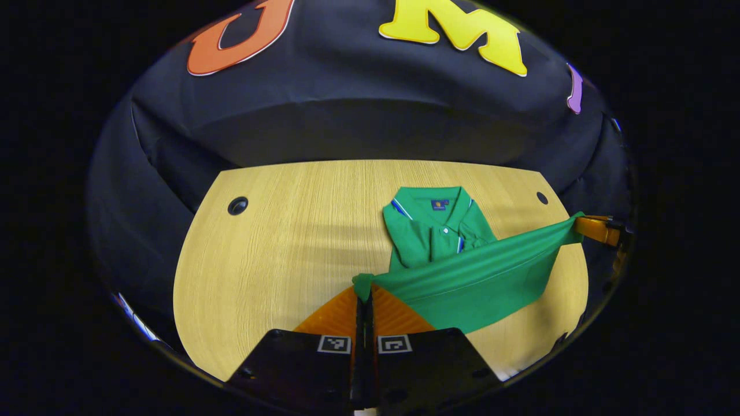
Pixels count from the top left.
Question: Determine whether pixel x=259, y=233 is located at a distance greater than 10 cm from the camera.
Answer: yes

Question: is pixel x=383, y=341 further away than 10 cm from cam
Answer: no

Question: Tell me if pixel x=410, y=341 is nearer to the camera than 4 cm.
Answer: no

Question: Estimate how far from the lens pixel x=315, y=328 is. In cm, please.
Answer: around 7.4 cm

